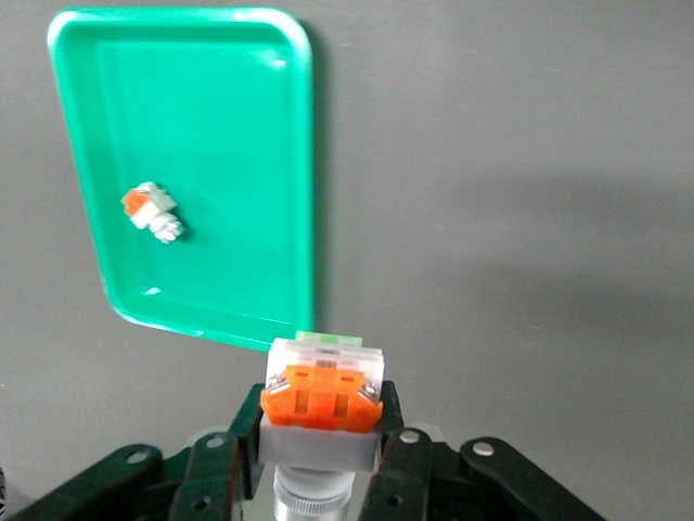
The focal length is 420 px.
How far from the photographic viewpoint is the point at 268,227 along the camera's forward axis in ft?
1.431

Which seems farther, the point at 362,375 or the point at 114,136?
the point at 114,136

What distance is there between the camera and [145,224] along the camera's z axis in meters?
0.446

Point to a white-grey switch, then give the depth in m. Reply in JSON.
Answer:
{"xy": [152, 212], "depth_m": 0.436}

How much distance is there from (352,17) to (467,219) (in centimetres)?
19.5

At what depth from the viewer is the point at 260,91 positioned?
0.384 metres

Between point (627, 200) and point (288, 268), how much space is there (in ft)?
1.030

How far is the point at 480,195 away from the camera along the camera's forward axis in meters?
0.366

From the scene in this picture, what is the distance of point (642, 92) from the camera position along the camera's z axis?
305 mm

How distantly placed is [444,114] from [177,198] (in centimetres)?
29.1

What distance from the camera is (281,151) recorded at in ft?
1.313

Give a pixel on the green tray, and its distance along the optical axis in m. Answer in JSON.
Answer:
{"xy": [217, 130], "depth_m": 0.412}

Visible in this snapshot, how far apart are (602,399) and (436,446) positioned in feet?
1.213

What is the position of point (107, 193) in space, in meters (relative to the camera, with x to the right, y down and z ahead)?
(-0.268, -0.079, 0.462)

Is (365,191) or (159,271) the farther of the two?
(159,271)

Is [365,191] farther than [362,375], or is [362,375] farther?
[365,191]

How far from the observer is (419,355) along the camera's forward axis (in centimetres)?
44.6

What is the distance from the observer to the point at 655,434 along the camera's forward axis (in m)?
0.404

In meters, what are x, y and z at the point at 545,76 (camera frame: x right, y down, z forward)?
(0.149, -0.144, 0.318)

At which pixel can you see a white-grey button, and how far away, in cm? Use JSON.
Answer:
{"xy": [322, 402], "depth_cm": 12.5}
